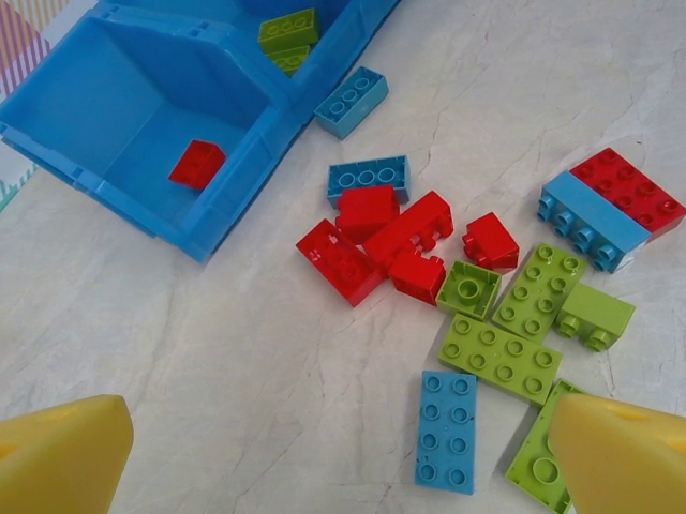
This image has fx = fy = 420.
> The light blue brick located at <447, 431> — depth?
238 mm
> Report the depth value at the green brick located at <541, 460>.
224 mm
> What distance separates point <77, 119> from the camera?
431 mm
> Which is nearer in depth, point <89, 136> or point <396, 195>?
point <396, 195>
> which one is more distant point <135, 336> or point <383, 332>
point <135, 336>
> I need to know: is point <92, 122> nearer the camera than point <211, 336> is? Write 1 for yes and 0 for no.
0
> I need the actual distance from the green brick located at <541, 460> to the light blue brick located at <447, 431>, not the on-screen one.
51 mm
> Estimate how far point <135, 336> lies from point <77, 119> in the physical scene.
242 mm
